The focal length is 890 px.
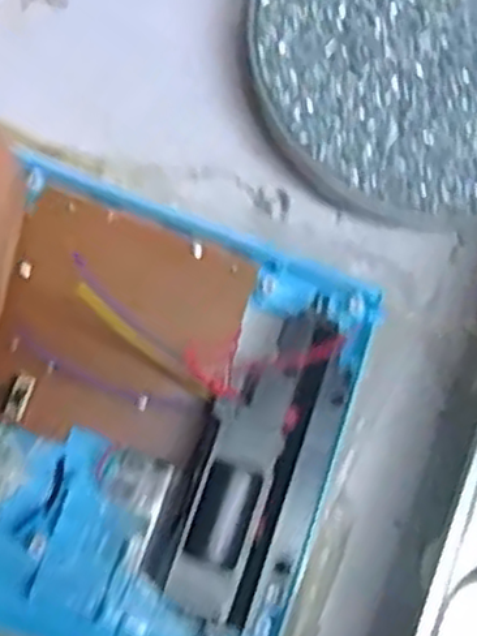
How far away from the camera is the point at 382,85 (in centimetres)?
33.6

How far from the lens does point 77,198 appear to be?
0.905 feet

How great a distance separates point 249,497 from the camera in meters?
0.241

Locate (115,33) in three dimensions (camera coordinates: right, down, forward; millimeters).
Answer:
(-47, -109, 332)

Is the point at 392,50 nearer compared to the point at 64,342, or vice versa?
the point at 64,342

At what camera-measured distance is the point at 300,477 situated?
26.5 cm

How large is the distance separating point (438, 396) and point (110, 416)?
0.429 feet

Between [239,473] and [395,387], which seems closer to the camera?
[239,473]

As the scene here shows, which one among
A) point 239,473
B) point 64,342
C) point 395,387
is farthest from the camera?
point 395,387

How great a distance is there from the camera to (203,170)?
33.1 centimetres

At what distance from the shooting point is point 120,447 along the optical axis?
27.4 cm

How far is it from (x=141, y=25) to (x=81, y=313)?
12.8cm

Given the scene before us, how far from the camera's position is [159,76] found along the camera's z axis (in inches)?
13.12

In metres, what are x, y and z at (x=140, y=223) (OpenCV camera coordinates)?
(-0.031, -0.030, 0.279)

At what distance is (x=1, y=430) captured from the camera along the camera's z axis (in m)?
0.265

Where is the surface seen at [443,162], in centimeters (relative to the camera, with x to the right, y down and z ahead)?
(7.6, -5.8, 33.0)

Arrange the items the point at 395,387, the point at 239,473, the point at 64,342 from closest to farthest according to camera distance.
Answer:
the point at 239,473 < the point at 64,342 < the point at 395,387

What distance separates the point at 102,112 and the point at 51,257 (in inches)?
3.30

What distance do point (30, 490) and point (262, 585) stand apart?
2.94 inches

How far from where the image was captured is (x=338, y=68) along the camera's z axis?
1.101 feet

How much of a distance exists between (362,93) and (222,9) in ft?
0.211

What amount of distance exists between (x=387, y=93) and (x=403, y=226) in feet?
0.169
